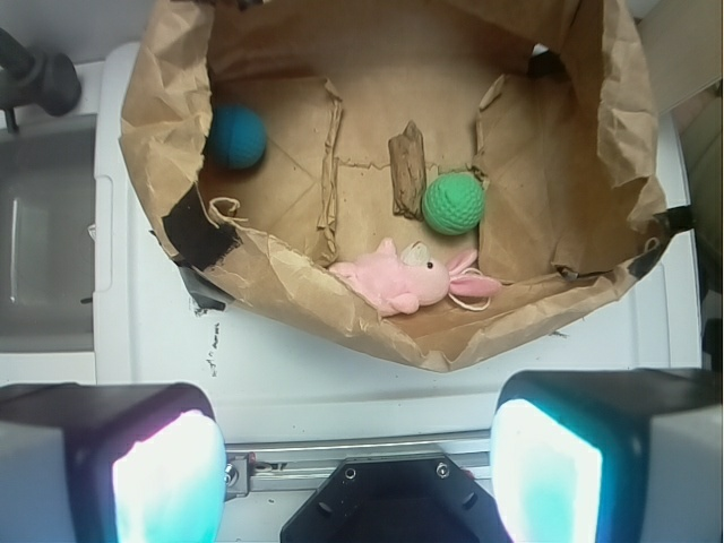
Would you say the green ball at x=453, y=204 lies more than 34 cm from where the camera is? no
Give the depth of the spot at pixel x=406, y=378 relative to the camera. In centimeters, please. approximately 25.5 cm
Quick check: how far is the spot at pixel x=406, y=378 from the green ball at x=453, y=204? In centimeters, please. approximately 12.0 cm
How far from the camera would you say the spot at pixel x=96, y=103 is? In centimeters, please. approximately 27.6 cm
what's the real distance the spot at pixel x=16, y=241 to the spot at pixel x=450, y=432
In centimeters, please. approximately 41.0 cm
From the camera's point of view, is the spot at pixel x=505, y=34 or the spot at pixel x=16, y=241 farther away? the spot at pixel x=16, y=241
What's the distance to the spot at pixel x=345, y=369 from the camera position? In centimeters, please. approximately 25.4 cm
